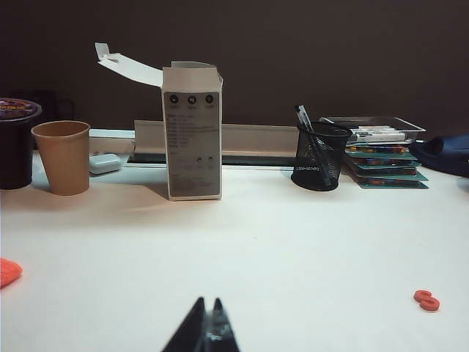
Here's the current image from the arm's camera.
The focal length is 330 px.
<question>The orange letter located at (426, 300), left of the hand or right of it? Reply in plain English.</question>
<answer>Pretty sure it's right.</answer>
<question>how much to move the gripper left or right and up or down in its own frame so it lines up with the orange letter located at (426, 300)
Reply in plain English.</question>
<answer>Shift 0.197 meters to the right and 0.195 meters down.</answer>
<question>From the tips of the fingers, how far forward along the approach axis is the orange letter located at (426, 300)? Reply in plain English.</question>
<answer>Still 0.174 meters.</answer>
